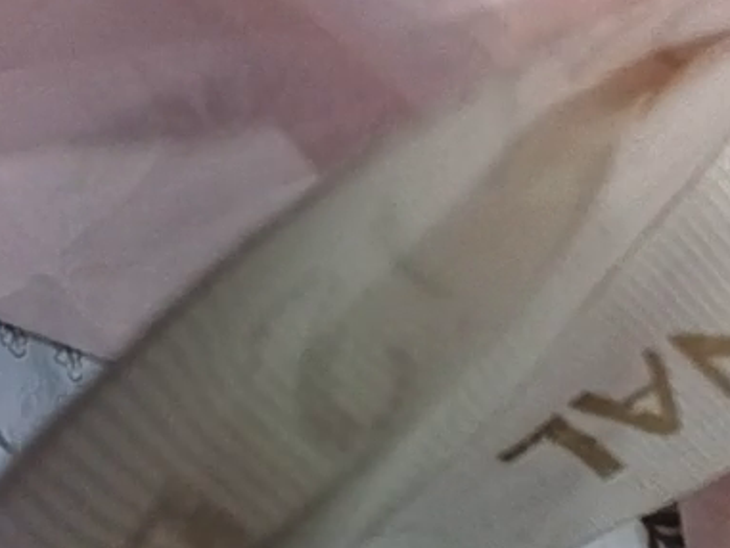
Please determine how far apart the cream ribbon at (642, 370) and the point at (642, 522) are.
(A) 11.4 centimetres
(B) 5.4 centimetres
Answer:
B
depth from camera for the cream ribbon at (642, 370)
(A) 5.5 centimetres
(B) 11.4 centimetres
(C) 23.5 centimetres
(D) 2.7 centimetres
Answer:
A
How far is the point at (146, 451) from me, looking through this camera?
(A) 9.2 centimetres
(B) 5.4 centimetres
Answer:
A
